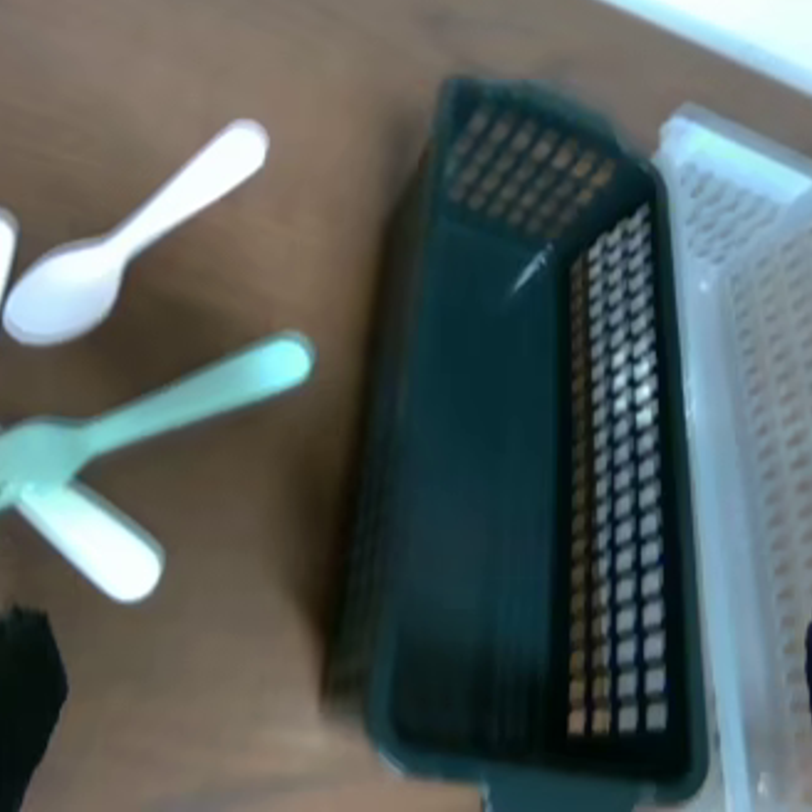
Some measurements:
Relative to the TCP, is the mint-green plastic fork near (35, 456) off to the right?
No.
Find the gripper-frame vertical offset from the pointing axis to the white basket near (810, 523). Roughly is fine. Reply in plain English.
The TCP, moving up or down in gripper coordinates to center on the white basket near (810, 523), needs to go 17 cm down.
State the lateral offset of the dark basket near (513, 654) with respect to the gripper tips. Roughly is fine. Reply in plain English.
Close to 4 cm to the right.
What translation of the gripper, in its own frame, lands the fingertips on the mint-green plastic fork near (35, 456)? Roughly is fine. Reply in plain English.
Move the gripper 14 cm to the left, 9 cm down and 18 cm forward.
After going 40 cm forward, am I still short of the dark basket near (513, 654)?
No.
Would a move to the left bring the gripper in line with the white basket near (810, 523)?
No.
